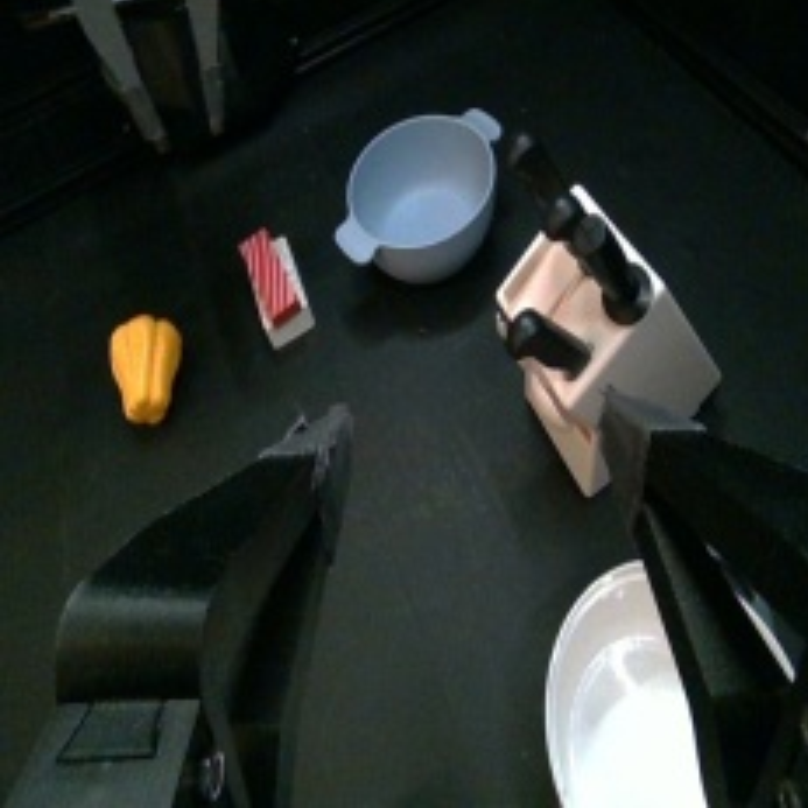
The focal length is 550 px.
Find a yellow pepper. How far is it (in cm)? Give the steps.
Position in the image: (145, 372)
Edges: (110, 370), (176, 370)
Size in the image = 176 - 110 = 66 px
True size ~ 4.7 cm
Depth = focal length * true size / size in the image = 550 * 4.7 / 66 = 39.2 cm
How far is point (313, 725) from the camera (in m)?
0.301
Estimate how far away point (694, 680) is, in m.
0.106
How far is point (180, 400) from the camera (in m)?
0.429
